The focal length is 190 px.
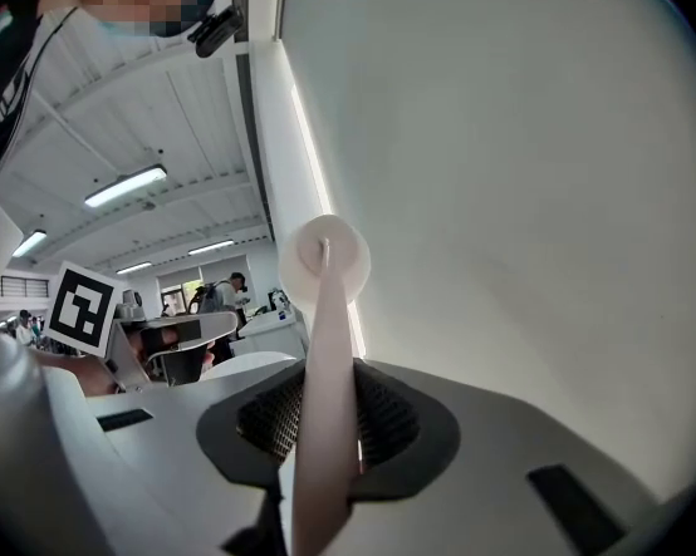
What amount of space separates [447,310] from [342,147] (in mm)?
481

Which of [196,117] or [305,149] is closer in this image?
[305,149]

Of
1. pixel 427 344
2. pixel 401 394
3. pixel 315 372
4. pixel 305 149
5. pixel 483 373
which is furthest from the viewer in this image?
pixel 305 149

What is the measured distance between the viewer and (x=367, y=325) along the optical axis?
0.615 metres

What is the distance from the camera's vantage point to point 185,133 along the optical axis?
1421 mm

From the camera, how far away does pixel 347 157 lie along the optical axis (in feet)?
1.481

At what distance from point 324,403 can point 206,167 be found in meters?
3.545

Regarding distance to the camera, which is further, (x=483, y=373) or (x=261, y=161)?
(x=261, y=161)

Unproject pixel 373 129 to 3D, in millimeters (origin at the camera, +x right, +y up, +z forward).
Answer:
(58, 296, 317)

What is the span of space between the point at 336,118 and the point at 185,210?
4392mm

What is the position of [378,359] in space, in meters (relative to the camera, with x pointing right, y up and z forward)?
(0.098, -0.256, 0.574)

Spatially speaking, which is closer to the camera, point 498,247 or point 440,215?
point 498,247

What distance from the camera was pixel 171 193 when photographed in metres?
2.317

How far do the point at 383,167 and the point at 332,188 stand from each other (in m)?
0.320

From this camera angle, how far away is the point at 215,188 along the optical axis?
259.3cm

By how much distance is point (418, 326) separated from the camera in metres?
0.355

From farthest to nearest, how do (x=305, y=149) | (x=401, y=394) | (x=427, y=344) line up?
(x=305, y=149)
(x=427, y=344)
(x=401, y=394)

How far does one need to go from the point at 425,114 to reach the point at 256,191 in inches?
146.97

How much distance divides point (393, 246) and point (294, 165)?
58.2 cm

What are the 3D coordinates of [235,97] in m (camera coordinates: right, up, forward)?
(-1.037, 1.717, 1.143)

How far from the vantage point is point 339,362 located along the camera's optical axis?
0.330ft

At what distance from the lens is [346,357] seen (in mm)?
103

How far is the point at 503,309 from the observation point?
19.3 cm
